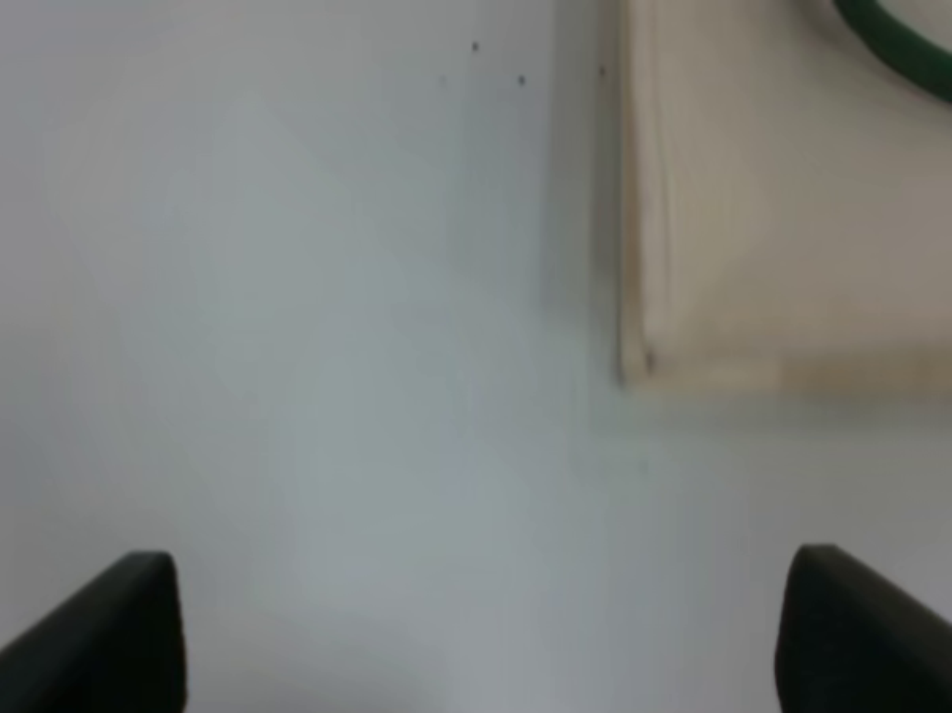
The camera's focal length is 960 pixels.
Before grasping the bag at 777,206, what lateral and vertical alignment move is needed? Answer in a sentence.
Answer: Go 11.1 centimetres right and 0.1 centimetres up.
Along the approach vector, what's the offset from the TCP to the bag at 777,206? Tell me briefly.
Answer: 23.3 centimetres more.
